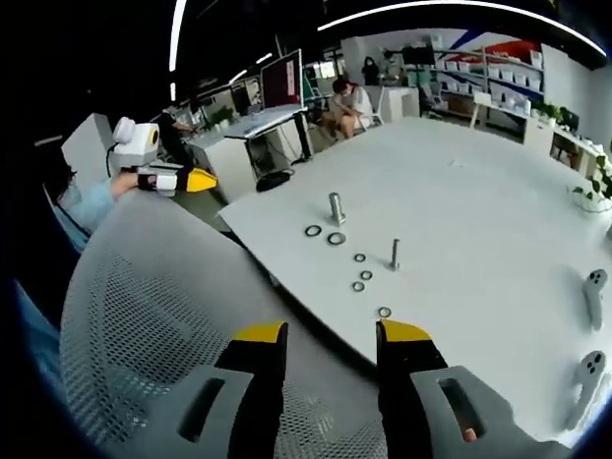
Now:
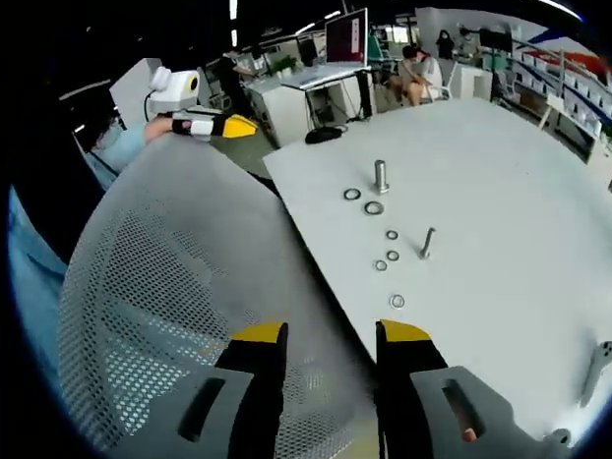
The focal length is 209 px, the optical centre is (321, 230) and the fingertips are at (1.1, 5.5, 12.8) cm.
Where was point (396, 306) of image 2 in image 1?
[384, 316]
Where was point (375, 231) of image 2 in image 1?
[343, 258]
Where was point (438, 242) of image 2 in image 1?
[404, 253]
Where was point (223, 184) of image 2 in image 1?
[191, 238]
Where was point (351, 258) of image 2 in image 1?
[328, 287]
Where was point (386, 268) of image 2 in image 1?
[363, 288]
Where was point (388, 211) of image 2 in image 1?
[350, 239]
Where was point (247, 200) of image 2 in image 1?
[215, 252]
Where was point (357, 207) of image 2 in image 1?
[321, 241]
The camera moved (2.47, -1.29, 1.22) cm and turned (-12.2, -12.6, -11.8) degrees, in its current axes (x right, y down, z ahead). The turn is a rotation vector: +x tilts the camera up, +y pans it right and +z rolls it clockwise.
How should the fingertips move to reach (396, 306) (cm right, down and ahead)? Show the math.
Same point in image 1: (384, 316)
Lens distortion: too large to triangulate
Depth: about 24.3 cm
Right of the camera: about 9.6 cm
Down from the camera: about 9.7 cm
From the fingertips = (right, down, depth) - fingertips = (9.6, 9.7, 24.3) - (1.1, 5.5, 12.8) = (8.5, 4.2, 11.5) cm
Is that point where the fingertips would close? no
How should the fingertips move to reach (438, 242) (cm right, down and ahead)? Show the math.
Same point in image 1: (404, 253)
Lens distortion: too large to triangulate
Depth: about 28.5 cm
Right of the camera: about 17.9 cm
Down from the camera: about 1.8 cm
From the fingertips = (right, down, depth) - fingertips = (17.9, 1.8, 28.5) - (1.1, 5.5, 12.8) = (16.8, -3.7, 15.7) cm
Is that point where the fingertips would close? no
